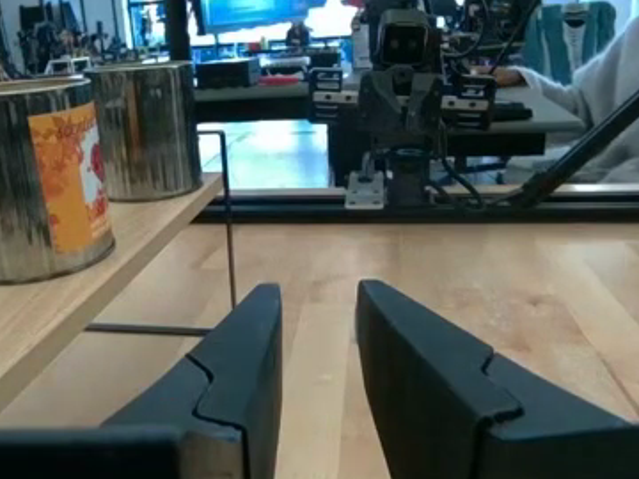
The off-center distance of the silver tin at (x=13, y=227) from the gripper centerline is 12.3 cm left.
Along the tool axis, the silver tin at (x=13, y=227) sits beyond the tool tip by 14.4 cm.
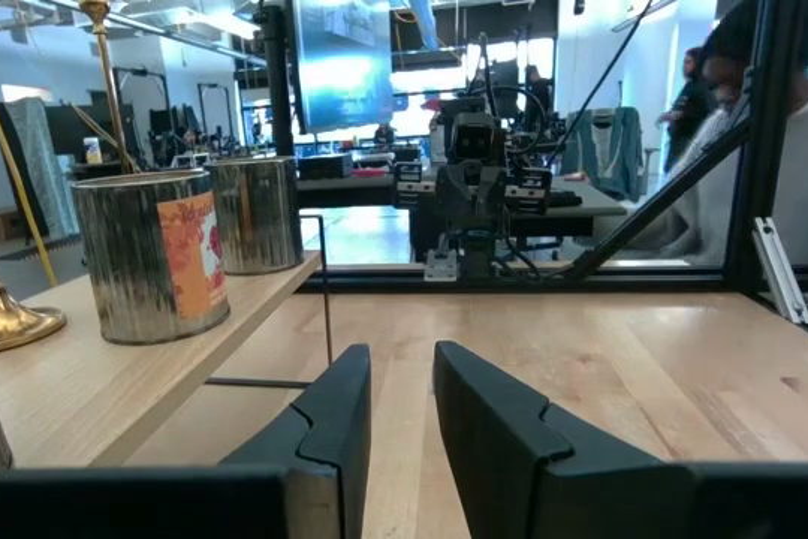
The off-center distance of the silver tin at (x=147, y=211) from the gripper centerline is 11.7 cm left.
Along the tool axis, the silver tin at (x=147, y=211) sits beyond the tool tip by 14.9 cm.
